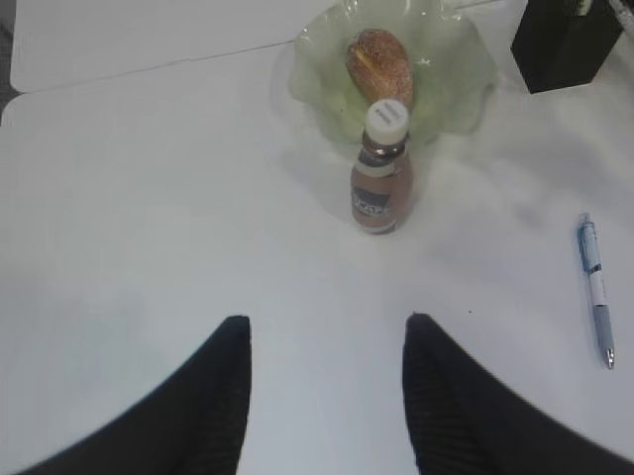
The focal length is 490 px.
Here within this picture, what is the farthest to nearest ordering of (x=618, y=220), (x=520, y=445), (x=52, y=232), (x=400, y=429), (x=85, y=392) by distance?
(x=52, y=232) → (x=618, y=220) → (x=85, y=392) → (x=400, y=429) → (x=520, y=445)

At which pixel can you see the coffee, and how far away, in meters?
[380,173], 0.405 meters

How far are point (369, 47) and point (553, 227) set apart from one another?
26.8 cm

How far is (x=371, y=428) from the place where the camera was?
425mm

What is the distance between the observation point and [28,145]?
585mm

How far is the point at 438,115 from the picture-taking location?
54.8 centimetres

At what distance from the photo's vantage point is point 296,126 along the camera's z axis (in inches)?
22.30

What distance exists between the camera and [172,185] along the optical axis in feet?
1.790

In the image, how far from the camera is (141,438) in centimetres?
6.9

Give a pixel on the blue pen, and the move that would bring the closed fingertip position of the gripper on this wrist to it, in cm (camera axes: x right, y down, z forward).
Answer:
[595,286], offset (25.5, 2.8, 33.4)

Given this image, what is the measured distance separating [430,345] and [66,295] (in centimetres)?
49.0

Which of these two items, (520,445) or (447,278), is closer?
(520,445)

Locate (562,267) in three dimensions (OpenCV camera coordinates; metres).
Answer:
(0.235, 0.044, 0.473)

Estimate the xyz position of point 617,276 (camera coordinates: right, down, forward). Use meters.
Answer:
(0.284, 0.052, 0.465)

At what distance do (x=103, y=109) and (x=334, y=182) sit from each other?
302 millimetres

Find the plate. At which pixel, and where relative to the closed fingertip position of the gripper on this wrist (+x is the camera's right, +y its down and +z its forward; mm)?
[456,69], offset (154, -204, 433)

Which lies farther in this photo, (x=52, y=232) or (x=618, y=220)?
(x=52, y=232)

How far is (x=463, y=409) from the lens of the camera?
3.12 inches

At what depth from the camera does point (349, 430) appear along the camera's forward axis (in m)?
0.426

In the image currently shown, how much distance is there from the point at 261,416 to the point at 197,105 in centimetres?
36.2
